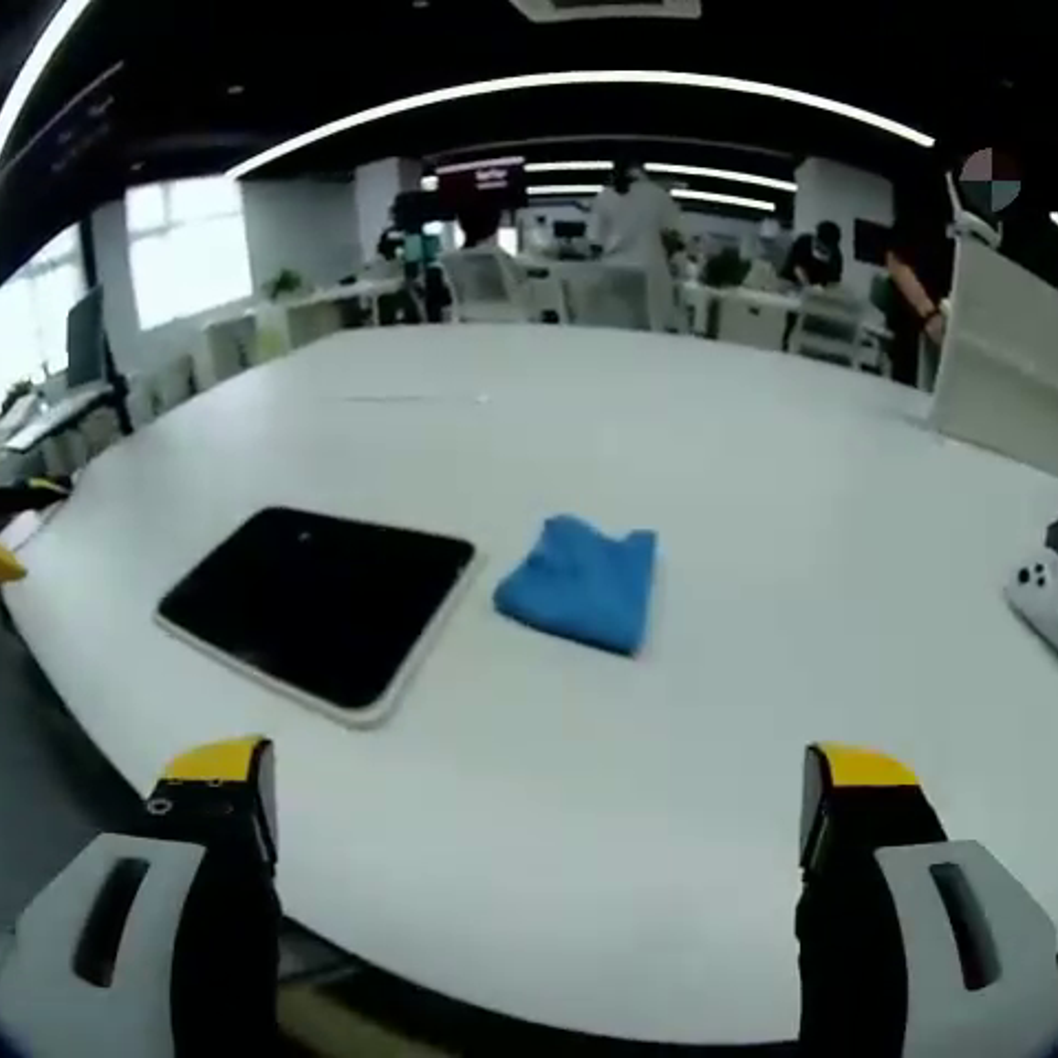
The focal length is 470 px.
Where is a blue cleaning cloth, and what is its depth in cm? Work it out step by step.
Pixel: (583, 585)
Edge pixels: (514, 569), (649, 595)
Apparent size = √((649 − 514)² + (595 − 569)²) = 137 px
True size ≈ 8.6 cm
Depth = focal length × true size / apparent size = 470 × 8.6 / 137 = 29.5 cm
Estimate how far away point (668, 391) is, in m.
0.636
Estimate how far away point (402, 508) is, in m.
0.396
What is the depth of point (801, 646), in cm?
24.8
